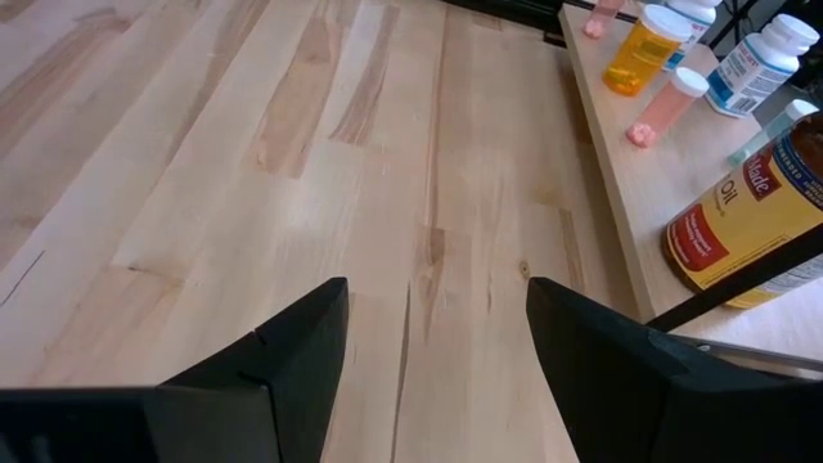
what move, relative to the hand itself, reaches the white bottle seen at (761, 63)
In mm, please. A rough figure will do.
right 303 millimeters, up 63 millimeters, forward 306 millimeters
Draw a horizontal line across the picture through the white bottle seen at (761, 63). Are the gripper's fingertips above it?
no
